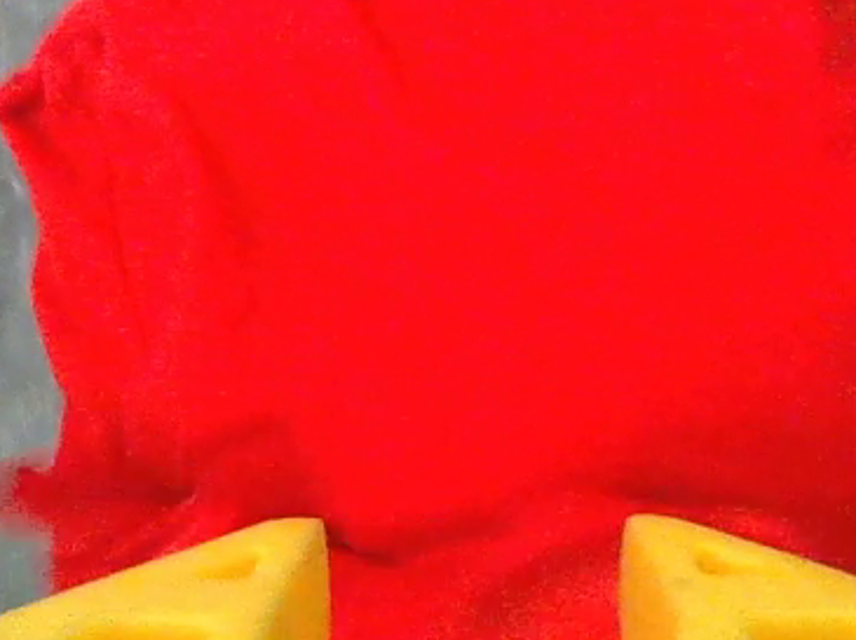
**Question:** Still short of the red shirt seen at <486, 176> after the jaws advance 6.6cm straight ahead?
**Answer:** yes

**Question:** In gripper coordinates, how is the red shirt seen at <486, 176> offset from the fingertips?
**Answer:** 0.3cm to the right, 2.2cm down, 14.7cm forward

